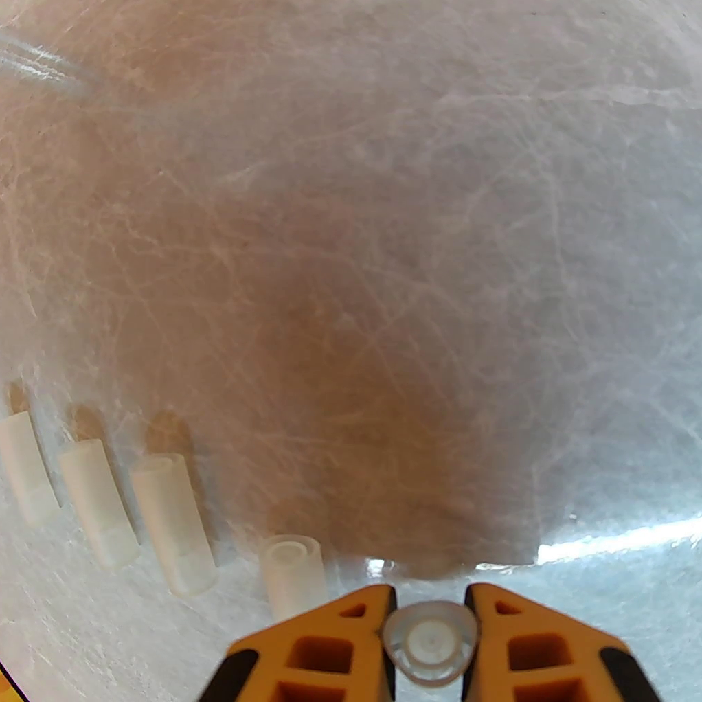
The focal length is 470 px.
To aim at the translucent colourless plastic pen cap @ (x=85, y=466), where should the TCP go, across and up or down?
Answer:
85 mm to the left, then 14 mm up
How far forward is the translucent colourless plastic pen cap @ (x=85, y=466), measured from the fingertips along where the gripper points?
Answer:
18 mm
